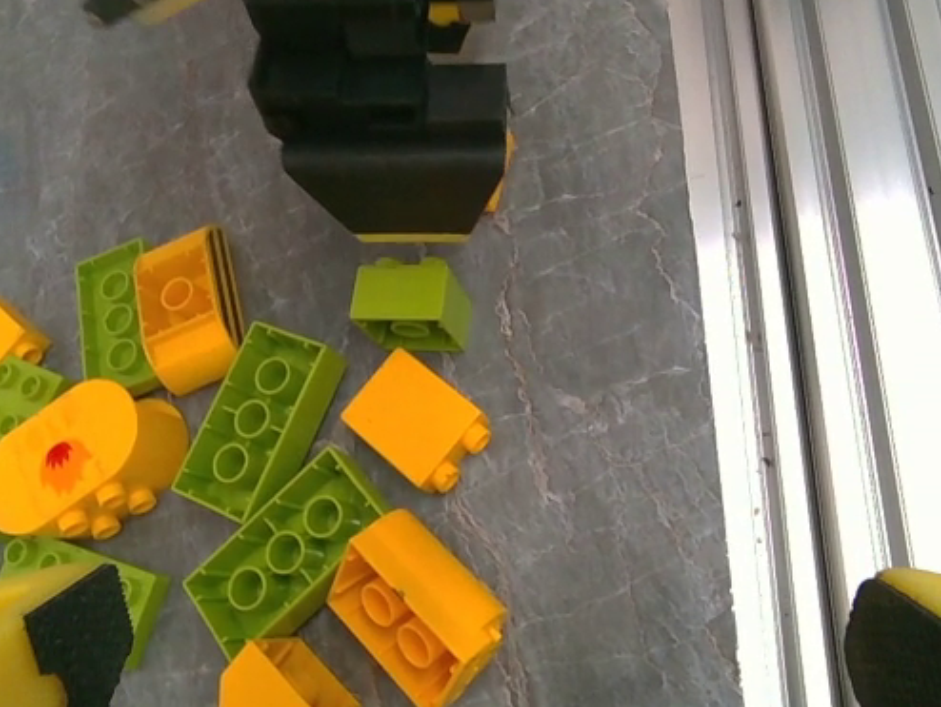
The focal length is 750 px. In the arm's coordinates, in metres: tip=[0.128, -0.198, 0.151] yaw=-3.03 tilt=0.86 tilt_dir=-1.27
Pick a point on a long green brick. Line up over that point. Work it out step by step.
Long green brick: pixel (20, 389)
Going straight down, the gripper lands at: (598, 620)
Error right in the picture: about -0.209 m
Error up in the picture: about 0.081 m
Picture right, in the arm's axes = (cos(yaw), sin(yaw)) = (cos(-3.03), sin(-3.03)) = (-0.994, -0.111)
Picture up, in the arm's axes = (-sin(yaw), cos(yaw)) = (0.111, -0.994)
Move = error right * picture right + error up * picture up = -0.209 * (-0.994, -0.111) + 0.081 * (0.111, -0.994) = (0.217, -0.057) m
New position = tip + move = (0.128, -0.198) + (0.217, -0.057) = (0.345, -0.255) m
Distance to move = sqrt(0.217^2 + (-0.057)^2) = 0.224 m
Lined up before moving (within 0.02 m)? 0.224 >= 0.02, so no
